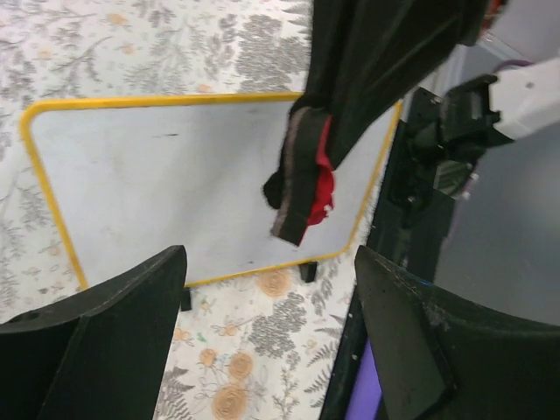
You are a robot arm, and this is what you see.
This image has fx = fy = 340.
What depth does the camera see the whiteboard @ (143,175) at in cm? No need to be exact.
=> Roughly 27 cm.
Left or right of the claw is the whiteboard?
=> Left.
